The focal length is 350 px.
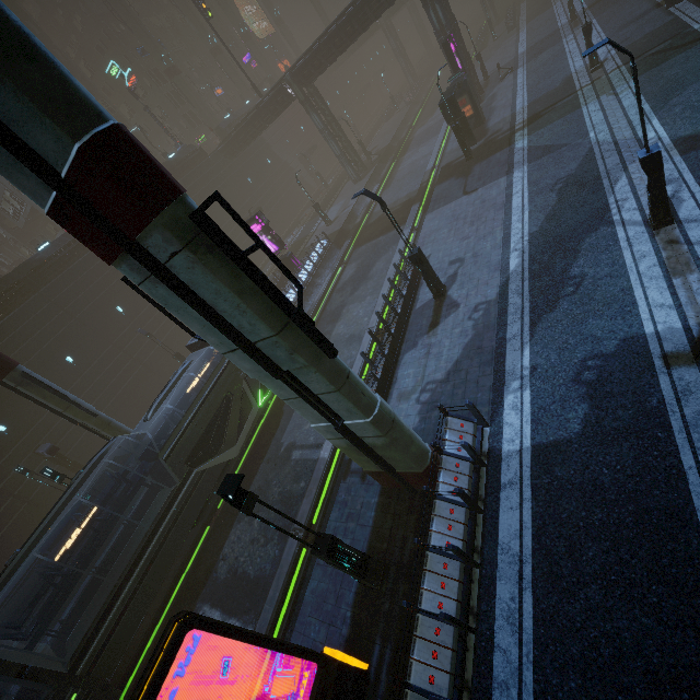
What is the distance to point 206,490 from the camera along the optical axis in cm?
1540

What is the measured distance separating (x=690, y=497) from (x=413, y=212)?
22.4m

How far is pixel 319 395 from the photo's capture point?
7.65 m

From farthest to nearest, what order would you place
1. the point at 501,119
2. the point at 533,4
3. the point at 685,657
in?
the point at 533,4, the point at 501,119, the point at 685,657

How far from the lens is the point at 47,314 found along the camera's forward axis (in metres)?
26.5

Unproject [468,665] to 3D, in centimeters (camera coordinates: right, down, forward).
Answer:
(234, 623, 691)

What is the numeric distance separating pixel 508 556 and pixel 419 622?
2377 mm

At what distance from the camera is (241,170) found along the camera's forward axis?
43.8m

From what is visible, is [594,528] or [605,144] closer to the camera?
[594,528]

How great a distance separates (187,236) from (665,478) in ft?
32.4

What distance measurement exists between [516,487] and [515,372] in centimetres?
358

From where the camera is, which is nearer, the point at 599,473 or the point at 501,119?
the point at 599,473

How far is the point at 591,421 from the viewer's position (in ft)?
27.9

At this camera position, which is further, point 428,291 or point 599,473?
point 428,291

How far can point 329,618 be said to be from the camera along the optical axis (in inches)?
363

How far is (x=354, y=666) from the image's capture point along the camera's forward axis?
24.6 ft

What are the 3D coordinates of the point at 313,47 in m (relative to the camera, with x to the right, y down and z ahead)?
(-3.27, -27.02, 31.27)

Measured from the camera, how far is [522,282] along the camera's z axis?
43.0ft

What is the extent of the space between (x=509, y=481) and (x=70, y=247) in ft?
117

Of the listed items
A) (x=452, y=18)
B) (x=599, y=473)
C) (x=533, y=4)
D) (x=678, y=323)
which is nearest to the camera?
(x=599, y=473)

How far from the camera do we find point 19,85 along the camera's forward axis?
4062 millimetres

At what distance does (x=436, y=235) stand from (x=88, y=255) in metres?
28.5

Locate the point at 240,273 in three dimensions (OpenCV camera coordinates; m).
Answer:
(-1.80, -1.25, 5.73)
